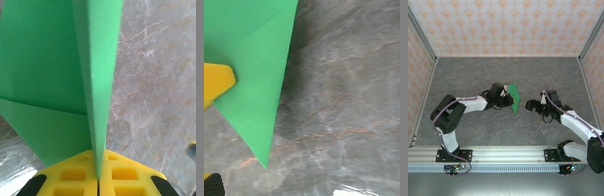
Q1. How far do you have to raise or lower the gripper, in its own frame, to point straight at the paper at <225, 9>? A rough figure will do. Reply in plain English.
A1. The paper at <225, 9> is 6 cm up.

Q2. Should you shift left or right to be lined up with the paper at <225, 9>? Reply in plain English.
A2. left

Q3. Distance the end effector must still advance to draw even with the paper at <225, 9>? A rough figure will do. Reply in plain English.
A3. Around 11 cm forward.

